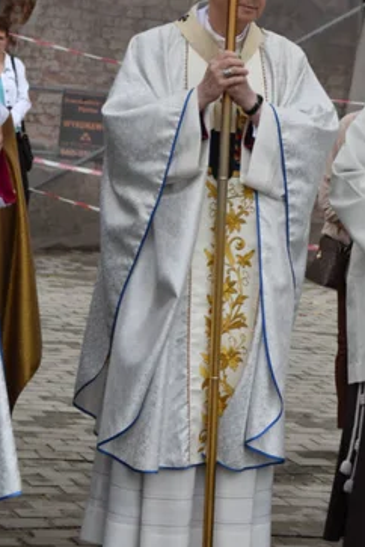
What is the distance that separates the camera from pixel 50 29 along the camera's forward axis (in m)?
15.4

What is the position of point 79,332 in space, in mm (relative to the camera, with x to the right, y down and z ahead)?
(-613, 349, 11392)

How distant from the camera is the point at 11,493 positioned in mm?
5273

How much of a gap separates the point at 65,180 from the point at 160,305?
9705mm

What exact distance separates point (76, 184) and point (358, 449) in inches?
382

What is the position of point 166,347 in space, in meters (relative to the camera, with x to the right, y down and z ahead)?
(-0.05, 0.23, 5.89)

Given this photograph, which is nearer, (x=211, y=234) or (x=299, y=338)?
(x=211, y=234)

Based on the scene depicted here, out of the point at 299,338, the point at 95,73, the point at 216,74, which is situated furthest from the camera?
the point at 95,73

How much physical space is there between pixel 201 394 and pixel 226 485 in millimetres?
294

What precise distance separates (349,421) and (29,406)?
2857 millimetres

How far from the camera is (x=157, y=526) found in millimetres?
5820

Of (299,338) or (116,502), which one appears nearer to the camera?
(116,502)

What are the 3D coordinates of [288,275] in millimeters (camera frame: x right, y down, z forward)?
(339, 5, 6087)

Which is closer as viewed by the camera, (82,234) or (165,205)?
(165,205)

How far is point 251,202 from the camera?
6036 millimetres

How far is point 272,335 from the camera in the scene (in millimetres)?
5971

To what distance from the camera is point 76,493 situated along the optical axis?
23.1ft

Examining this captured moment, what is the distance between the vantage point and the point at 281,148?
6.01 m

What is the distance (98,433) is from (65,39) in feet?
32.3

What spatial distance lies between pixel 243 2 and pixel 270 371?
3.83 ft

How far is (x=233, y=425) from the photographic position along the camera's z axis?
5.90 meters

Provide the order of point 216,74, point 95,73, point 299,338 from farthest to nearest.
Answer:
point 95,73
point 299,338
point 216,74

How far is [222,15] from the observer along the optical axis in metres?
6.10
